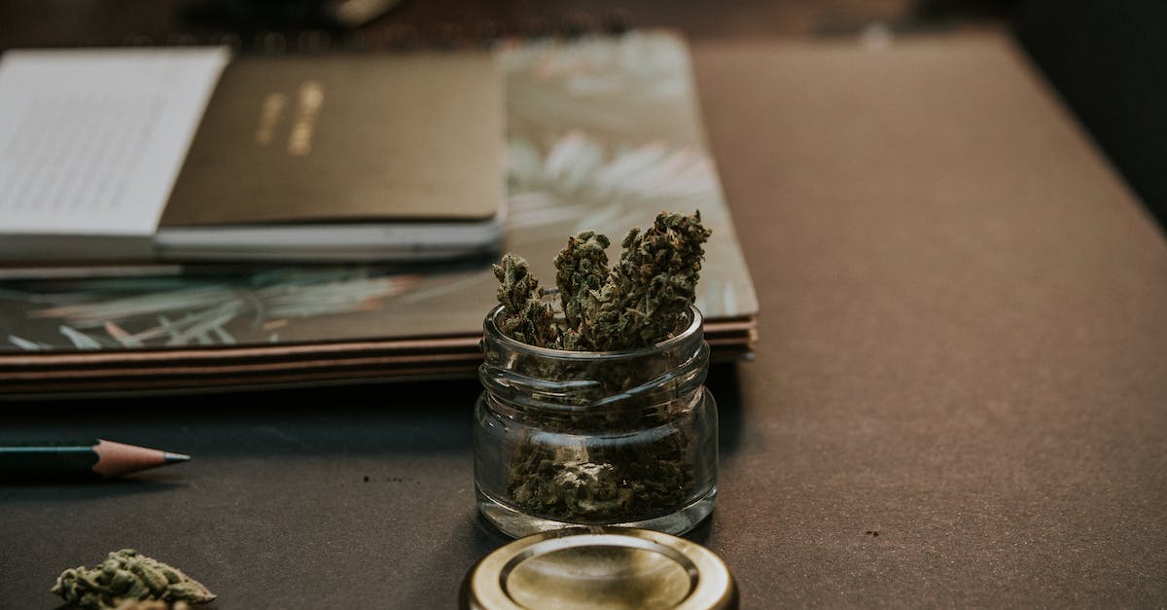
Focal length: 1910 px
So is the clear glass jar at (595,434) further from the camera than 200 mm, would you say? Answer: Yes.
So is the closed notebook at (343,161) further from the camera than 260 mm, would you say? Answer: Yes.
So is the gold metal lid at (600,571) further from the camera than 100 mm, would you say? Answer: Yes.
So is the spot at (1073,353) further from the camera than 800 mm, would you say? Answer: No.
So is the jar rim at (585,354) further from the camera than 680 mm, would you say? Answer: No.
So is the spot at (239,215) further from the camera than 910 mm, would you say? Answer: No.
